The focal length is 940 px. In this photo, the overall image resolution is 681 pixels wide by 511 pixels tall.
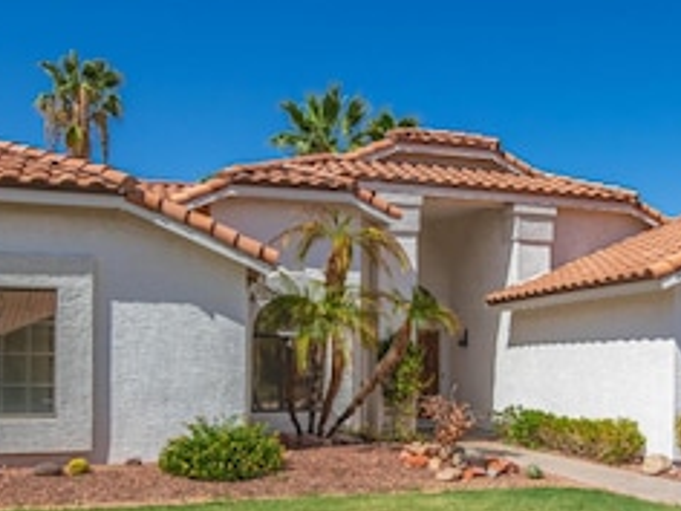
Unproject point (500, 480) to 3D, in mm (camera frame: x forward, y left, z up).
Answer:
(12353, -2178, -3053)

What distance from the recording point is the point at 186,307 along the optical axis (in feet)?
44.2

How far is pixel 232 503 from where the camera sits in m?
10.4

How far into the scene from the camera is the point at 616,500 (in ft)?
35.2

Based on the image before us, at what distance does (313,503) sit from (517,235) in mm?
10732

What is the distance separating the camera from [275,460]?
12.2 meters

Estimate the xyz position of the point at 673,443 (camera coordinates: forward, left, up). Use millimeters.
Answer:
(13695, -5067, -2843)

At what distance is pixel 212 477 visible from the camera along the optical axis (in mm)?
11639

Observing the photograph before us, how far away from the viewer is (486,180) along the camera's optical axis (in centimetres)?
1977

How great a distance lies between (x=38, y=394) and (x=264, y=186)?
6033 millimetres

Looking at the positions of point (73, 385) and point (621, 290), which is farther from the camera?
point (621, 290)

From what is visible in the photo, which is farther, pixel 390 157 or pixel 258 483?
pixel 390 157

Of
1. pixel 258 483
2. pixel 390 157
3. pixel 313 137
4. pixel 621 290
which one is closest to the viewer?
pixel 258 483

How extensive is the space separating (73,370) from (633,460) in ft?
27.7

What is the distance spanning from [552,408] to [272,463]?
7126mm

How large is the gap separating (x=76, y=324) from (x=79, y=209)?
5.11 feet

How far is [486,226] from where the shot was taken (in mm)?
21015

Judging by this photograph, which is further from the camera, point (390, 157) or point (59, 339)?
point (390, 157)

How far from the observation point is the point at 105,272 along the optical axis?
1314 centimetres

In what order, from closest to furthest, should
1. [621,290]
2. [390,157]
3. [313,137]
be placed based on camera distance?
[621,290] < [390,157] < [313,137]

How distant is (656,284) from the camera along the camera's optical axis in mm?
13895

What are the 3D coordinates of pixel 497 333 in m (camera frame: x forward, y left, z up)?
(19.91, -3.40, -1.69)

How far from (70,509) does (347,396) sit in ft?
24.2
